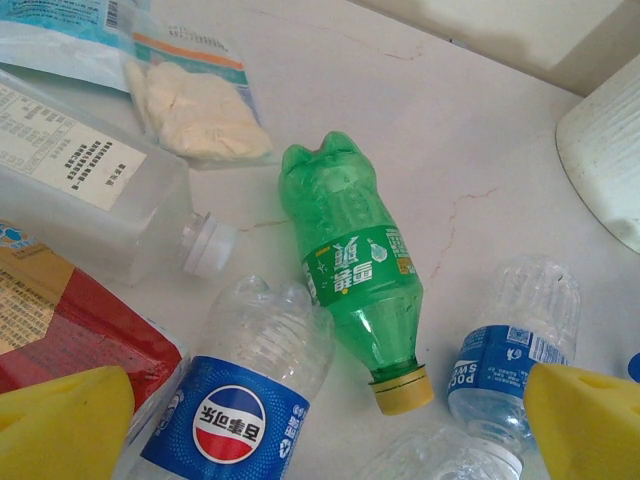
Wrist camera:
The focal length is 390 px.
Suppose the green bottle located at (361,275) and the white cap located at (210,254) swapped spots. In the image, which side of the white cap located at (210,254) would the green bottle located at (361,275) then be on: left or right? left
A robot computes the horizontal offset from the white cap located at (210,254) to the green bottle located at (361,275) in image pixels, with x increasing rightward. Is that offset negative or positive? positive
